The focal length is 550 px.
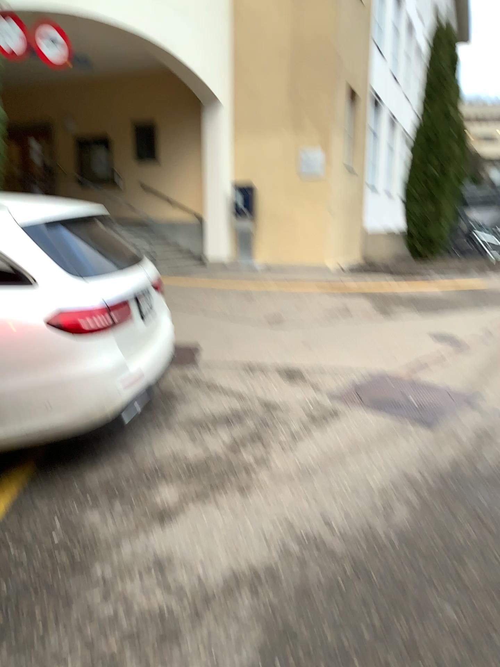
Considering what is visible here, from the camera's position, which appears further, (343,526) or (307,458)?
(307,458)

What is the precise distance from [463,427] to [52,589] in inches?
105

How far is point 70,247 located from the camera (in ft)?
8.96

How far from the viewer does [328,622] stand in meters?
1.93

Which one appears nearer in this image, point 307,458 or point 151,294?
point 307,458

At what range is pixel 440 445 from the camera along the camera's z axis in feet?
11.0

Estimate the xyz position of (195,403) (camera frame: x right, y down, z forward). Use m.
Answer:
(-0.37, 0.54, 3.84)

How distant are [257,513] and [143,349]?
1089 mm

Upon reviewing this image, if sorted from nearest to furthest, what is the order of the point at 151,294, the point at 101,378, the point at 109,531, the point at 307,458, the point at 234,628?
the point at 234,628, the point at 109,531, the point at 101,378, the point at 307,458, the point at 151,294

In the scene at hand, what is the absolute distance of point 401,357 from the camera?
471cm

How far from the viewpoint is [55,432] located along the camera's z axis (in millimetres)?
2625

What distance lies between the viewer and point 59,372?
2.57 m

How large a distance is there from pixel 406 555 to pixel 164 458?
140 centimetres

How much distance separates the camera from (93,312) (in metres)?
2.68

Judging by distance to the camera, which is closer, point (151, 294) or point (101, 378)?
point (101, 378)

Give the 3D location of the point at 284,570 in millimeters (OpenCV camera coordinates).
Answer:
(138, 967, 2189)

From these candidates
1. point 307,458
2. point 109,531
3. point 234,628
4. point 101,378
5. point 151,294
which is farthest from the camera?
point 151,294

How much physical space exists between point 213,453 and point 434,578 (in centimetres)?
139

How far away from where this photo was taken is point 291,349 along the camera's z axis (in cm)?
491

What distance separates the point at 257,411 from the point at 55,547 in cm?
171

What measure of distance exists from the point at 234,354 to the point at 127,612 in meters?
2.98

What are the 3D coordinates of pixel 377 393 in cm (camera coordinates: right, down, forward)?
(94, 49, 403)

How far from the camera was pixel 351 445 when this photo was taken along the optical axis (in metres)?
3.34
